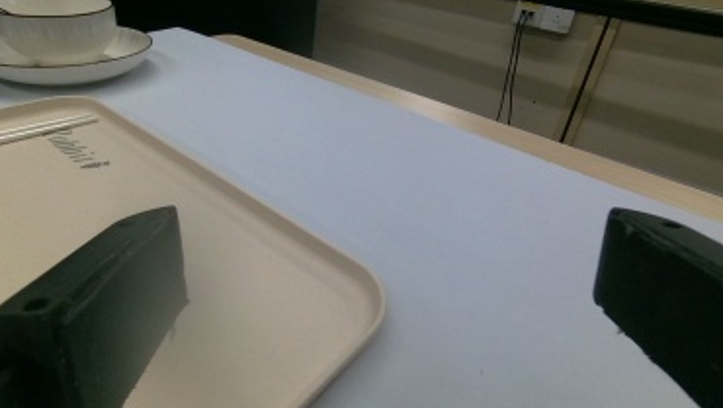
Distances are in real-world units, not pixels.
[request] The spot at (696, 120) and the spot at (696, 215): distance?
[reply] The distance is about 45.4 inches.
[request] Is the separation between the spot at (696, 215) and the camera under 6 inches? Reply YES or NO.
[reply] NO
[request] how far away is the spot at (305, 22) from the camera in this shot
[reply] About 55.0 inches from the camera.
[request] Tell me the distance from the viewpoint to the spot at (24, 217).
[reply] 10.1 inches, roughly.
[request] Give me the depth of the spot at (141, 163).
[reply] It's 12.6 inches away.
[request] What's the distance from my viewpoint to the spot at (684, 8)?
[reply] I'd say 37.4 inches.
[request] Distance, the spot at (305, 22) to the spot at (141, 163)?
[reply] roughly 48.1 inches
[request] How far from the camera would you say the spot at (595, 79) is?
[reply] About 51.9 inches.
